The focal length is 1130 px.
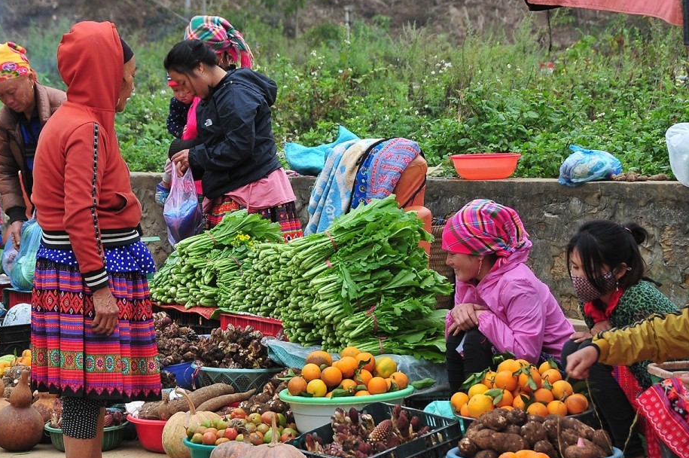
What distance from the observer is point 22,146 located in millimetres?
7927

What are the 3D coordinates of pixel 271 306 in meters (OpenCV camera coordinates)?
(-0.45, 0.48, 6.97)

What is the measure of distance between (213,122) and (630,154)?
2.79m

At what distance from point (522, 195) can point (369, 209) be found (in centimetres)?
170

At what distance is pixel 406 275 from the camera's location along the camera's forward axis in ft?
20.2

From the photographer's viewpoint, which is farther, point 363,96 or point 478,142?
point 363,96

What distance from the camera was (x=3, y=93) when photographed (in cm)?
756

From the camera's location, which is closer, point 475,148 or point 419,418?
point 419,418

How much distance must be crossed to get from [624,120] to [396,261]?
3.21m

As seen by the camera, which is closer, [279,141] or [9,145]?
[9,145]

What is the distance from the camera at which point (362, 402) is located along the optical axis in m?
5.30

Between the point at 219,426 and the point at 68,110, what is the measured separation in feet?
5.62

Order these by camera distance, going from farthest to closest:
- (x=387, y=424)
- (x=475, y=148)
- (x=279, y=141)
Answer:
1. (x=279, y=141)
2. (x=475, y=148)
3. (x=387, y=424)

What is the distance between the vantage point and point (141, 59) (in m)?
20.6

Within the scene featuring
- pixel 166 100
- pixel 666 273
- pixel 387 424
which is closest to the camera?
pixel 387 424

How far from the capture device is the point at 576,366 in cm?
408

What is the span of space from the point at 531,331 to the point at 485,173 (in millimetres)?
2654

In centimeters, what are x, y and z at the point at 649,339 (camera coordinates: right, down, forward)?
(109, 40, 412)

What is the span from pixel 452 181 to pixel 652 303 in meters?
3.24

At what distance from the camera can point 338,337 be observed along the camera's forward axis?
6.16m

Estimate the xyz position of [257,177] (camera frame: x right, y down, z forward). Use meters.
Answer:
(-0.59, -0.35, 7.58)

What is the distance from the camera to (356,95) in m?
12.3

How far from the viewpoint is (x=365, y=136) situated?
10.5 m
